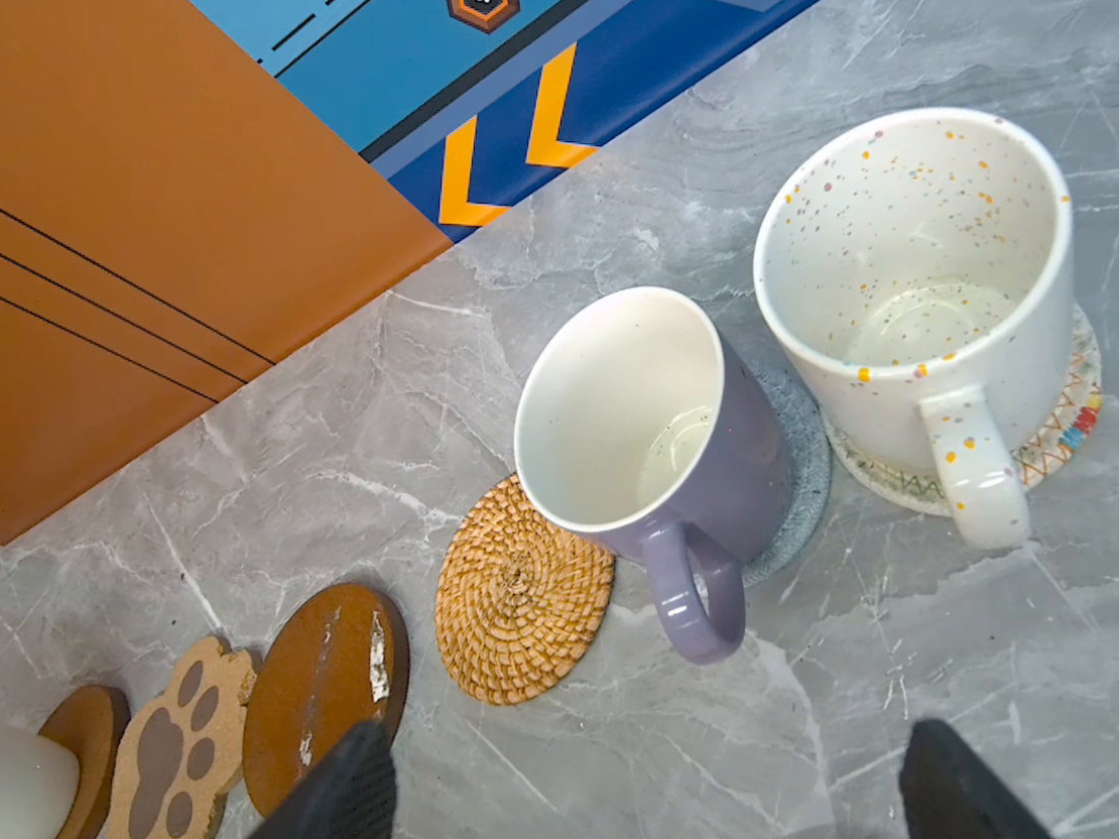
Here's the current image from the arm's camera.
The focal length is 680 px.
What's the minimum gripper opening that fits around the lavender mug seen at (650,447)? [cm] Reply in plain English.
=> Edge to edge, the lavender mug seen at (650,447) spans 7.3 centimetres.
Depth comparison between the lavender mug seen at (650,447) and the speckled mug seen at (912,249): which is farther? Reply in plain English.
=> When the lavender mug seen at (650,447) and the speckled mug seen at (912,249) are compared by camera distance, the farther is the lavender mug.
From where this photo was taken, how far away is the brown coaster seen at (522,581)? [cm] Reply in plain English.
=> Seen from the camera, the brown coaster seen at (522,581) lies at a depth of 33.3 centimetres.
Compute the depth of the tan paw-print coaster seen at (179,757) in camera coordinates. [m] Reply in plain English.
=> The tan paw-print coaster seen at (179,757) appears at a camera distance of 0.394 metres.
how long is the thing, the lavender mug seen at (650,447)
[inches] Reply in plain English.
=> The estimated length of the lavender mug seen at (650,447) is 4.4 inches.
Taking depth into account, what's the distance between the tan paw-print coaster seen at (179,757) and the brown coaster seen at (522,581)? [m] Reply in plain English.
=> In the real scene, the tan paw-print coaster seen at (179,757) and the brown coaster seen at (522,581) are separated by 0.248 metres, point to point.
